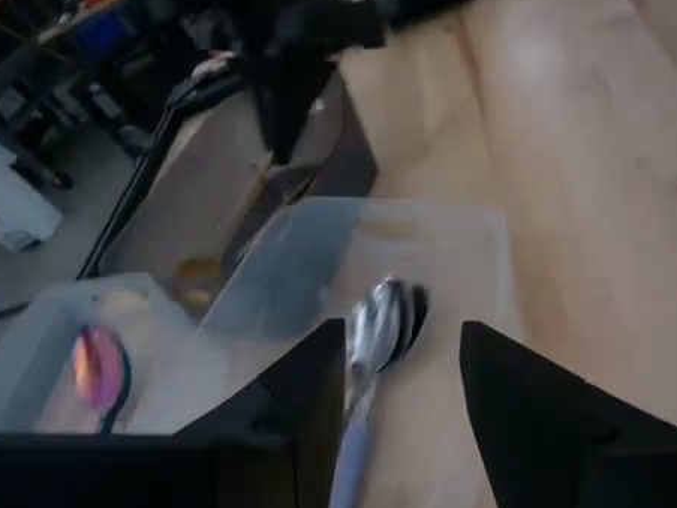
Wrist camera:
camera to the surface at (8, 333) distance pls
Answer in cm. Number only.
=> 34.6
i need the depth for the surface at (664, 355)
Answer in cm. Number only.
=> 21.4
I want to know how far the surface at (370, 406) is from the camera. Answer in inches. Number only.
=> 10.4
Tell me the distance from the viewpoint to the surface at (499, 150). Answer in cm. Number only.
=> 35.8
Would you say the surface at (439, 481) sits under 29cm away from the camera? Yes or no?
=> yes
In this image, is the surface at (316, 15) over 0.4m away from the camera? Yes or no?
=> no
